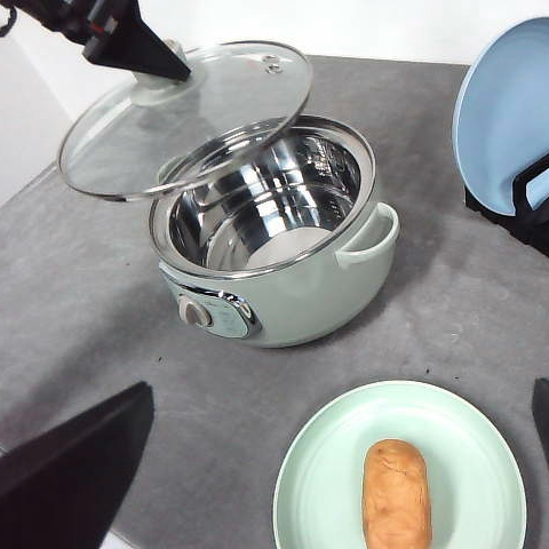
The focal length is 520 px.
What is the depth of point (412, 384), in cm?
47.1
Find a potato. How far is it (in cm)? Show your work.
Location: (397, 523)
Endpoints: (363, 494), (428, 494)
Apparent span = 428 - 363 = 65 px
Physical span ≈ 4.9 cm
Depth = focal length × physical span / apparent span = 520 × 4.9 / 65 = 39.2 cm
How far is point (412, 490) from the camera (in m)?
0.386
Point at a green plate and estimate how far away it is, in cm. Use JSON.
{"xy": [476, 485], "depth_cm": 42.1}
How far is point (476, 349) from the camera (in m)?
0.506
